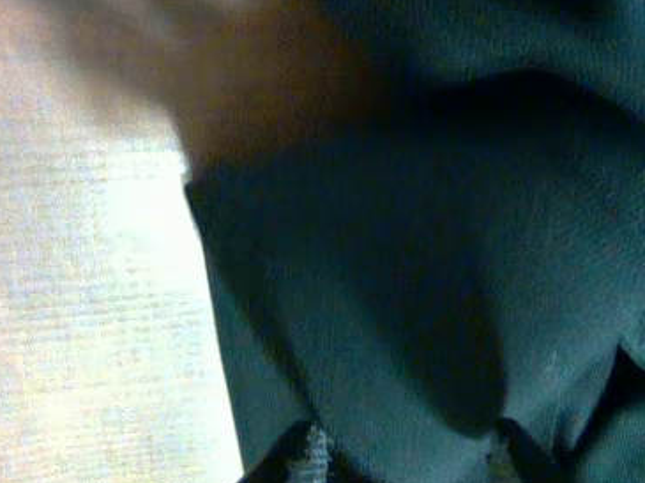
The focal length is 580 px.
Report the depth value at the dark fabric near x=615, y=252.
4 inches.
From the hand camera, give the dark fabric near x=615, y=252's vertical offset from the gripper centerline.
Up by 1 inch.
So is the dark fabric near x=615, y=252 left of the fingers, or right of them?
Right.
